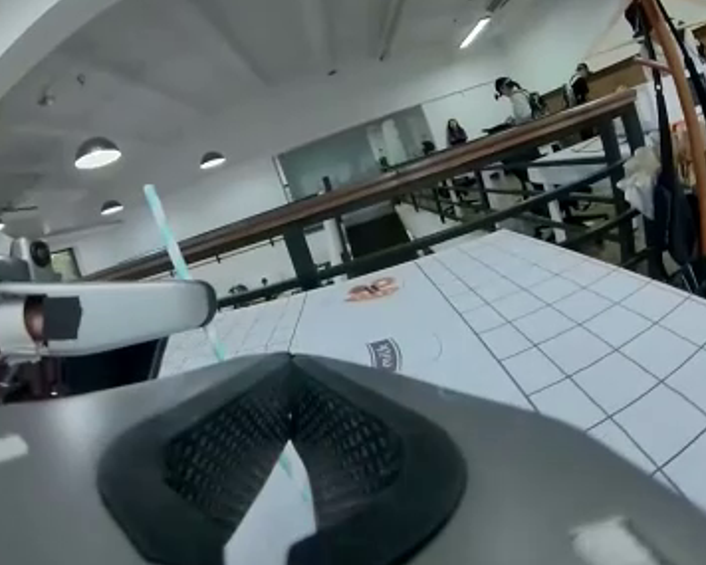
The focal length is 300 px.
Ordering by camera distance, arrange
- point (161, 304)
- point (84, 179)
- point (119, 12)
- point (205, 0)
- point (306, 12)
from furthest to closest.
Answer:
point (84, 179), point (306, 12), point (205, 0), point (119, 12), point (161, 304)

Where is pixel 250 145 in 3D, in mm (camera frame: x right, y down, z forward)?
(-1787, -2413, 4735)

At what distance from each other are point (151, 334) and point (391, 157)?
5.59m

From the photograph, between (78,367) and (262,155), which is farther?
(262,155)

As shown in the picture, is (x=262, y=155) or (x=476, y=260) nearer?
(x=476, y=260)

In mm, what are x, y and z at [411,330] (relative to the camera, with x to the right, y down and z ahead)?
(95, 78, 504)

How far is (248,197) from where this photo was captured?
496.6 cm

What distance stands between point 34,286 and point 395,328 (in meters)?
0.48

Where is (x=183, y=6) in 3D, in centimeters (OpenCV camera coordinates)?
(-170.9, -286.4, 196.9)

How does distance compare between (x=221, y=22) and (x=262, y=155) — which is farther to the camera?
(x=262, y=155)

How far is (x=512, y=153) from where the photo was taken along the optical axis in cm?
81.8

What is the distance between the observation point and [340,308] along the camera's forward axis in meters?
0.67

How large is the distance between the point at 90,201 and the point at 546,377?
6545mm

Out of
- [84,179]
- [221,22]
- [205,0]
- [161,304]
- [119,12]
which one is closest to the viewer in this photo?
[161,304]

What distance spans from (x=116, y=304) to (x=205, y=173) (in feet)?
18.47

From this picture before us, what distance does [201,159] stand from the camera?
15.232ft

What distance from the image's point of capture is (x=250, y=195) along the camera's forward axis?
4962 mm

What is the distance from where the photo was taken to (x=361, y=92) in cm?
475.8

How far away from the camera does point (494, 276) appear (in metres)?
0.57

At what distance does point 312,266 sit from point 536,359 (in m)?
0.69

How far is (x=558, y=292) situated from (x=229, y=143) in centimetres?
549.6

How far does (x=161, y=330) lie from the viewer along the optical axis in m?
0.12

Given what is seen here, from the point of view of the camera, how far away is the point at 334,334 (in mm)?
563
